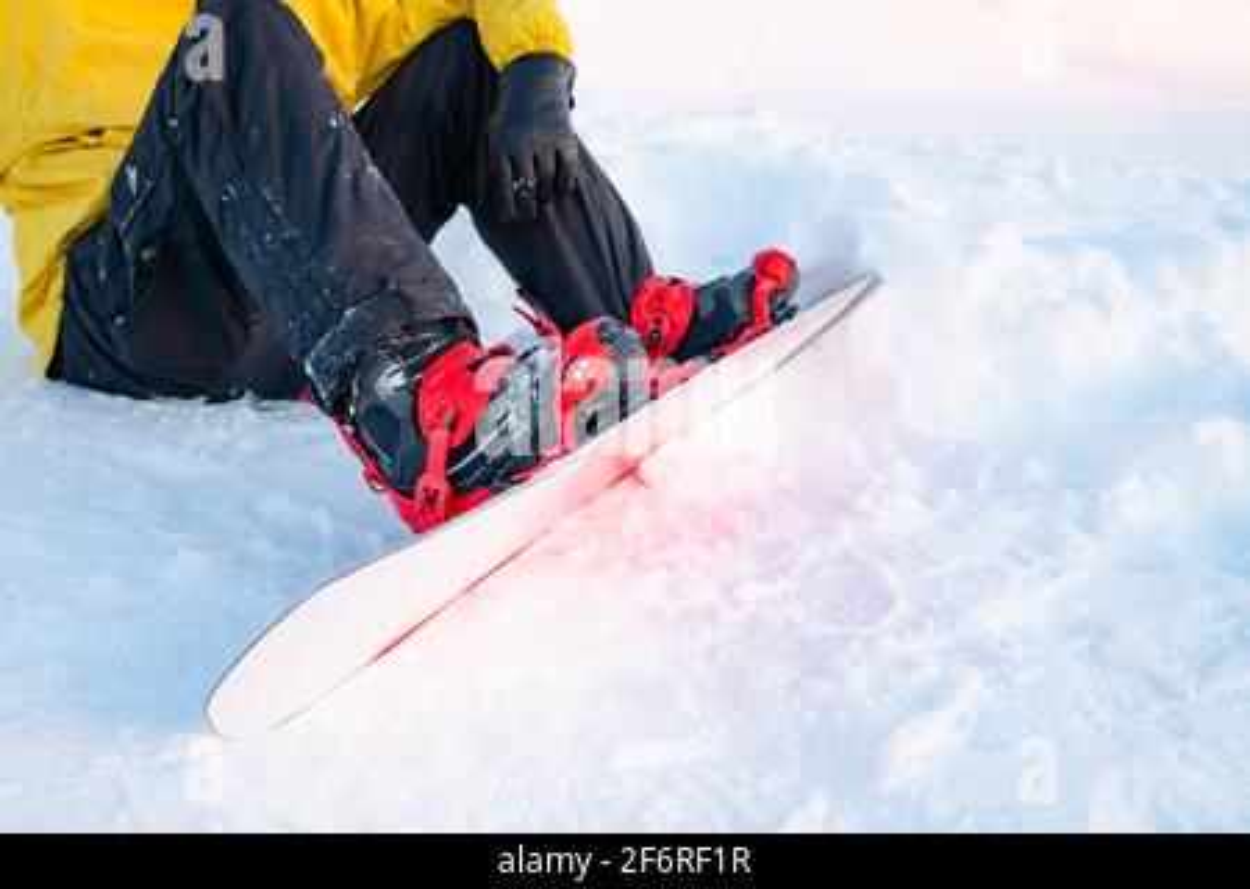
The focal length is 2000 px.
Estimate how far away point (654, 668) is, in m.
2.008
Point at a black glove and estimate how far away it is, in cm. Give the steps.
Position in the image: (531, 140)
Edges: (520, 220), (543, 56)
Apparent span = sqrt((543 - 520)**2 + (220 - 56)**2) = 166 px
Real span ~ 20.3 cm
Depth = focal length * real span / apparent span = 2000 * 20.3 / 166 = 244.6 cm
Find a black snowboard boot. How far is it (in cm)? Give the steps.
Position in the image: (479, 412)
Edges: (351, 445), (643, 362)
Apparent span = sqrt((643 - 351)**2 + (445 - 362)**2) = 304 px
Real span ~ 30.9 cm
Depth = focal length * real span / apparent span = 2000 * 30.9 / 304 = 203.3 cm
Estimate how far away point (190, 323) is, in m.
2.432
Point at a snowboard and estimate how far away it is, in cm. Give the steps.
Position in the image: (484, 537)
Edges: (212, 720), (873, 276)
Apparent span = sqrt((873 - 212)**2 + (720 - 276)**2) = 796 px
Real span ~ 78.8 cm
Depth = focal length * real span / apparent span = 2000 * 78.8 / 796 = 198.0 cm
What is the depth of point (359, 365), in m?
2.055
